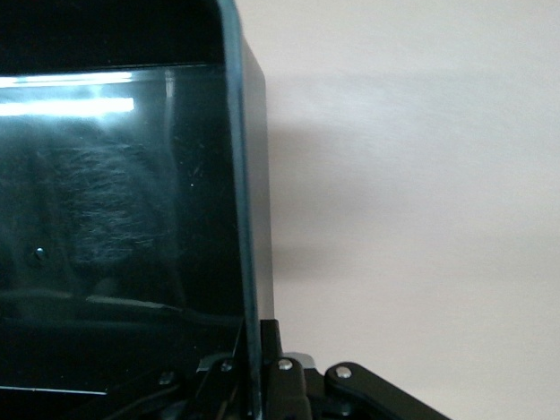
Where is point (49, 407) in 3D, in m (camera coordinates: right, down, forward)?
(-0.146, 0.125, 0.219)

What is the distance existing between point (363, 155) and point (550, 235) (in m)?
0.164

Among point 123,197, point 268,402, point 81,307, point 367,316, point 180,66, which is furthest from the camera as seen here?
point 367,316

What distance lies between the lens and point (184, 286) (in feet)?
0.788

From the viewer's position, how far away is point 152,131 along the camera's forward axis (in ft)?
0.720

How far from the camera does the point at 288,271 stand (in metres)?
0.287

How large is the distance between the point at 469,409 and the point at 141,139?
0.356 m

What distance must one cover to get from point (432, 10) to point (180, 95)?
0.182 metres

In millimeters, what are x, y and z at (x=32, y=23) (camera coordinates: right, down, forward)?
(-109, -82, 154)

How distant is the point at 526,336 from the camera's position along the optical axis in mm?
290

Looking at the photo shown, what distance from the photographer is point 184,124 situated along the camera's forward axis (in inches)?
8.52

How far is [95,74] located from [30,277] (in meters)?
0.153

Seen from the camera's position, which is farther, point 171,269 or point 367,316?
point 367,316

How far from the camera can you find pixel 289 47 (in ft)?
0.812

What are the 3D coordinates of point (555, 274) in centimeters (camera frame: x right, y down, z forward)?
(22.4, 5.3, 27.7)

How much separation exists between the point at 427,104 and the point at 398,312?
0.556 feet

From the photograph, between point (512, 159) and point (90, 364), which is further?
point (512, 159)

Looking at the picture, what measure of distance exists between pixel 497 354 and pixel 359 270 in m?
0.145

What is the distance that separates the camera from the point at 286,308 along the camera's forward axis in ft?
0.965

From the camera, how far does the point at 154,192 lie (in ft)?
0.747

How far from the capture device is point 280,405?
0.292ft

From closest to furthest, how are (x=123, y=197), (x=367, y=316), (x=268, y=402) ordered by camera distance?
1. (x=268, y=402)
2. (x=123, y=197)
3. (x=367, y=316)
